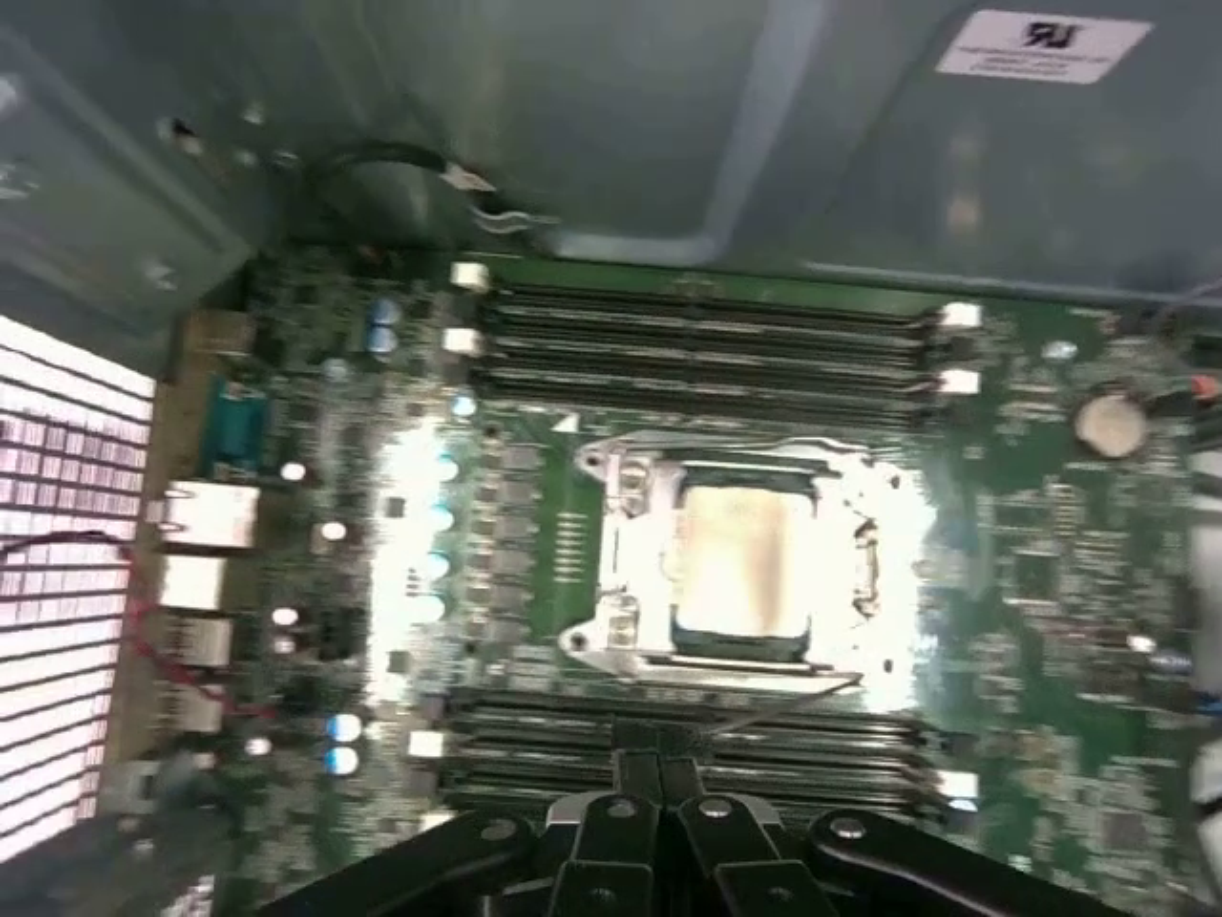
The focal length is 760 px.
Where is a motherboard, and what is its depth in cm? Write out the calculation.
Position in the image: (575, 501)
Endpoints: (226, 580), (1186, 582)
Size in the image = √((1186 - 226)² + (582 - 580)²) = 960 px
Actual size ≈ 29.1 cm
Distance from the camera = focal length · actual size / size in the image = 760 · 29.1 / 960 = 23.0 cm
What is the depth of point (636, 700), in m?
0.228
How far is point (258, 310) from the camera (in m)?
0.238
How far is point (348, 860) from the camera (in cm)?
22.3
